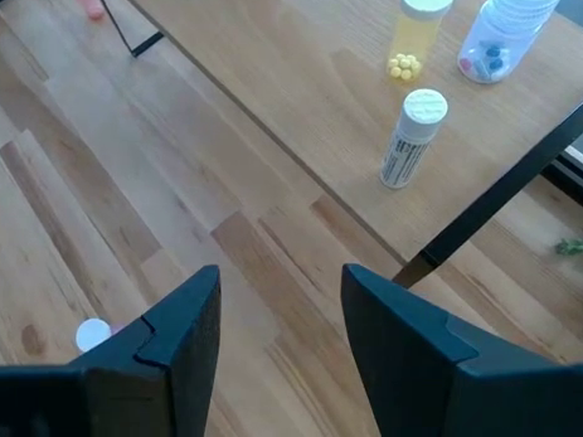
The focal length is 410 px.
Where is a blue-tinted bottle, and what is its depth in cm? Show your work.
Pixel: (513, 20)
Opposite edges: (480, 8), (533, 41)
Apparent span = √((533 − 480)² + (41 − 8)²) = 62 px
Real span ≈ 3.5 cm
Depth = focal length × real span ÷ apparent span = 410 × 3.5 ÷ 62 = 23.1 cm
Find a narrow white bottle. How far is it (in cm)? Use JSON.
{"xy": [411, 140], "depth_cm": 19.0}
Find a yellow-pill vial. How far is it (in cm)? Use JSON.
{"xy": [417, 29], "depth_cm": 22.4}
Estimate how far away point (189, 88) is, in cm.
47.1
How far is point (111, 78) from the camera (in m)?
0.492
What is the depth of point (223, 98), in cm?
46.1
